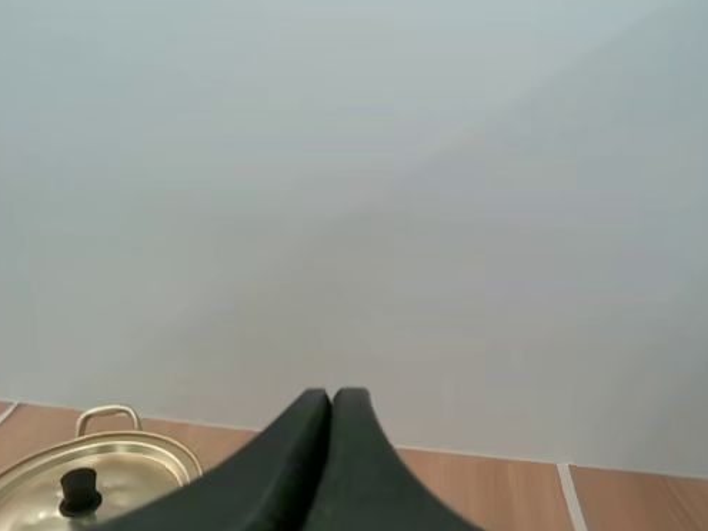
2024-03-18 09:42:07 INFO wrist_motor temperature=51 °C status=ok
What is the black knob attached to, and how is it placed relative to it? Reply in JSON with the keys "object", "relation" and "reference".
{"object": "black knob", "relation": "on", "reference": "gold-coloured lid"}
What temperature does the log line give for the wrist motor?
51 °C
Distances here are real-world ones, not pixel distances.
What's the spatial distance between point 685,333 and point 383,467?
53.8 cm.
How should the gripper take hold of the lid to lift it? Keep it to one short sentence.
Grip the knob in the middle from both sides and lift straight up.
Guess how far point 109,484 is from the lens.
44.2 cm.
Distance between the pot at 57,511 and point 109,484 please
3.7 cm.
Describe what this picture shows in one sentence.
Dark gripper fingers reach in from the bottom edge, with a shiny gold-coloured lid at the lower left on a wood-look surface with pale lines, in front of a plain pale grey wall.
